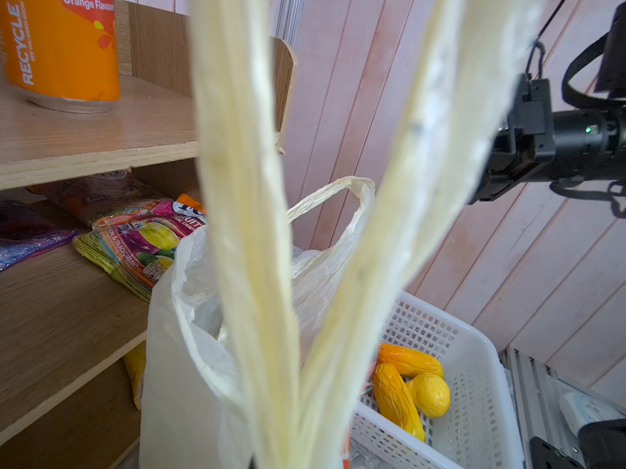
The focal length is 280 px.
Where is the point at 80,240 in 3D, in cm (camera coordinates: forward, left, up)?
(26.8, 24.8, -0.6)

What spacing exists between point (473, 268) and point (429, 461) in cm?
46.9

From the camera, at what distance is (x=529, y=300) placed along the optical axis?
24.89 inches

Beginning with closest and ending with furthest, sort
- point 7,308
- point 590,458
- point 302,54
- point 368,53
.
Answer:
point 7,308 → point 590,458 → point 368,53 → point 302,54

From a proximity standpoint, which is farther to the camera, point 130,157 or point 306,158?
point 306,158

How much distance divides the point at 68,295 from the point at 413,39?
2.307 ft

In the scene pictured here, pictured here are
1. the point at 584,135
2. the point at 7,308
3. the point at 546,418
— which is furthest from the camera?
the point at 546,418

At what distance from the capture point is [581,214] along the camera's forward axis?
1.842 feet

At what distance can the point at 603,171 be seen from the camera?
0.262 meters

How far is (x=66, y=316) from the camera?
0.214 m

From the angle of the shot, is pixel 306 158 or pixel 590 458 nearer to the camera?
pixel 590 458

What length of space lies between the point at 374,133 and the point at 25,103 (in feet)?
2.044

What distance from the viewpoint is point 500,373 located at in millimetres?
420

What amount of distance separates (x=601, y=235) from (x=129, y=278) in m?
0.765

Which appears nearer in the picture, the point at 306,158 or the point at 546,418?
the point at 546,418

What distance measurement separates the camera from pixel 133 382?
1.025 feet

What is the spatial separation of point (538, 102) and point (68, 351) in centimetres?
41.1

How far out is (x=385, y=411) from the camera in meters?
0.404

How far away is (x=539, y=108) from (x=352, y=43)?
0.515 metres

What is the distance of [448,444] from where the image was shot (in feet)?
1.289

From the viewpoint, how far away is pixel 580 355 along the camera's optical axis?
24.38 inches

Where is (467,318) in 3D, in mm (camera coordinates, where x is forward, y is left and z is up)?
(696, -367, -191)

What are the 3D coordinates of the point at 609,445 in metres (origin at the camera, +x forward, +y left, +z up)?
(0.341, -0.335, -0.226)
